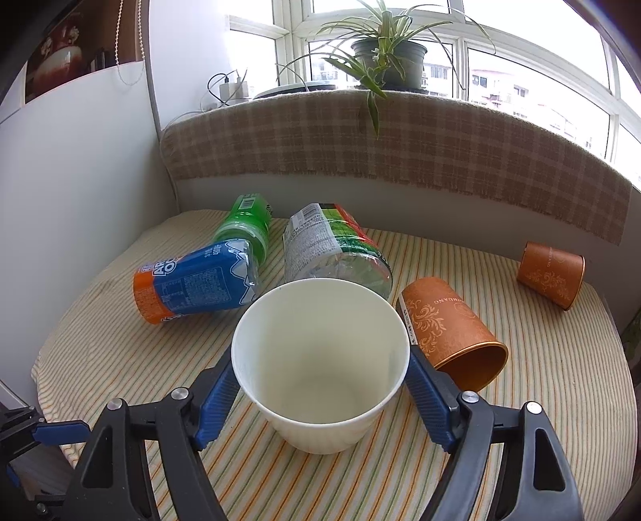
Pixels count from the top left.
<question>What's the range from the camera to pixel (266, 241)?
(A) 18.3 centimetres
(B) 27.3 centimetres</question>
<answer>(B) 27.3 centimetres</answer>
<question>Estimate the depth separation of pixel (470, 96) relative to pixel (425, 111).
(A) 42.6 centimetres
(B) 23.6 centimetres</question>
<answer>(A) 42.6 centimetres</answer>
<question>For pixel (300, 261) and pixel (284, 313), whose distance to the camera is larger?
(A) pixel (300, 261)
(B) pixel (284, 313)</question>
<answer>(A) pixel (300, 261)</answer>
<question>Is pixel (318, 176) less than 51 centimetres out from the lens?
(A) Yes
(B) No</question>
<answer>(A) Yes</answer>
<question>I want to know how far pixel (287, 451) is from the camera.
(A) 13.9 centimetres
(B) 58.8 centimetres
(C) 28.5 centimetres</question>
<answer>(A) 13.9 centimetres</answer>
